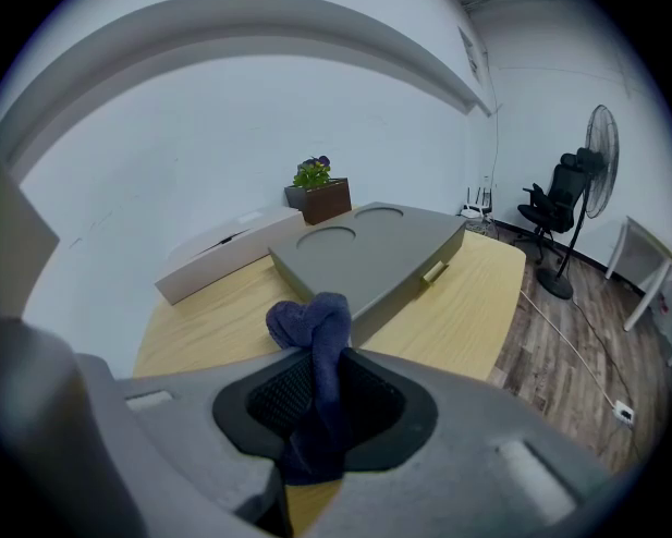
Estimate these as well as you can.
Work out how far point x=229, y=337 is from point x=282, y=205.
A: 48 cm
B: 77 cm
A

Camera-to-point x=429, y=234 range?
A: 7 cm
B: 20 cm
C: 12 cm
B

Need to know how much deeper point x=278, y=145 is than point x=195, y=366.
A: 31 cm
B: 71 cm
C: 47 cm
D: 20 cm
A

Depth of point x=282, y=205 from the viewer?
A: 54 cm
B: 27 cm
A

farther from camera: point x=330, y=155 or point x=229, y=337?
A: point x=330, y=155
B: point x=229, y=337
A

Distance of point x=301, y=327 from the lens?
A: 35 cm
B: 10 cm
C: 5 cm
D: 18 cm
B

